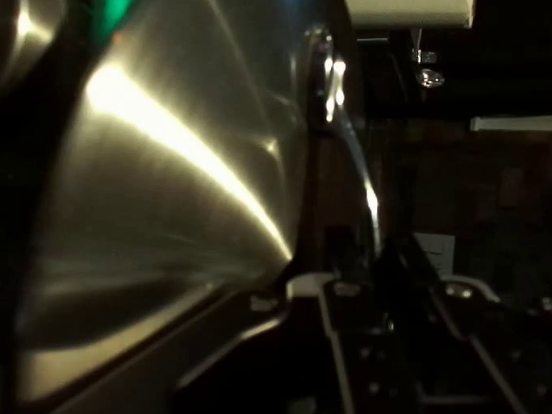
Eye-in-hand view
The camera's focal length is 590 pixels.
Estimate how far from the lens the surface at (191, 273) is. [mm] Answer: 128 millimetres
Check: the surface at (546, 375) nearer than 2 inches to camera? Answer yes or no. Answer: no
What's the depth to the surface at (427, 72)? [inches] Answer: 52.0 inches
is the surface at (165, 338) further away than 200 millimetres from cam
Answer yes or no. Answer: no
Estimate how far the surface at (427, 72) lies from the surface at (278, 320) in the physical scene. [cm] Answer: 129.1 centimetres
